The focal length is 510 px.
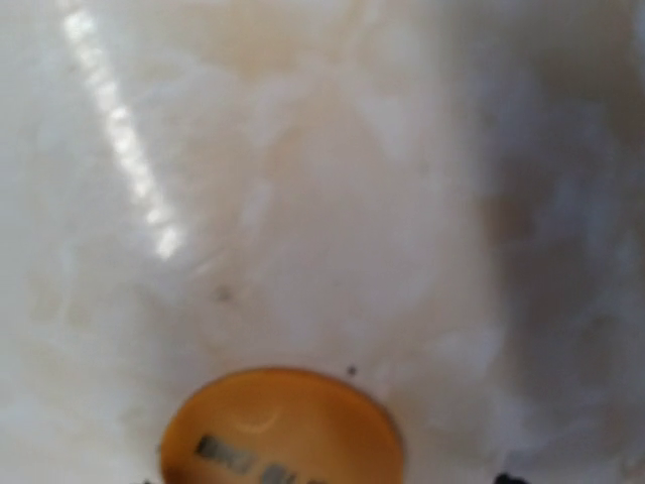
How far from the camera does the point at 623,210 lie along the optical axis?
8.4 centimetres

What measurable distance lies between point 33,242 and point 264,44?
0.054 metres

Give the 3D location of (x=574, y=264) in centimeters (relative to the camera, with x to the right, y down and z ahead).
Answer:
(4.6, 0.4, 8.7)

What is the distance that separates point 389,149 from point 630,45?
4.5 cm

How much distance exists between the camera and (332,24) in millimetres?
76

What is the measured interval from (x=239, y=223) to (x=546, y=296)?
5.6 cm

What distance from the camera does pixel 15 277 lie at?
8.8 cm

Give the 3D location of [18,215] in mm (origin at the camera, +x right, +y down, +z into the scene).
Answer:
(-54, -5, 84)

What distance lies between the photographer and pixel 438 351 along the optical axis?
0.092 m

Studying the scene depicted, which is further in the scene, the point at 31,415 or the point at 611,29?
the point at 31,415

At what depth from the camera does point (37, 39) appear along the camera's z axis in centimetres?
7.6

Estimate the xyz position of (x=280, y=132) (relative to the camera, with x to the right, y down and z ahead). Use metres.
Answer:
(-0.006, -0.017, 0.081)

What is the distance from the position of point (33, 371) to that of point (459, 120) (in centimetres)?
9.3

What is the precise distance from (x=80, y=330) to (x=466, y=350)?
7.2 cm

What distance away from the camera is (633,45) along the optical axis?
7.6 centimetres

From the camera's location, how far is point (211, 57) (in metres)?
0.077

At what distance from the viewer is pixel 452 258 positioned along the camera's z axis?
87 millimetres

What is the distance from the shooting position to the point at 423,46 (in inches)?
3.01
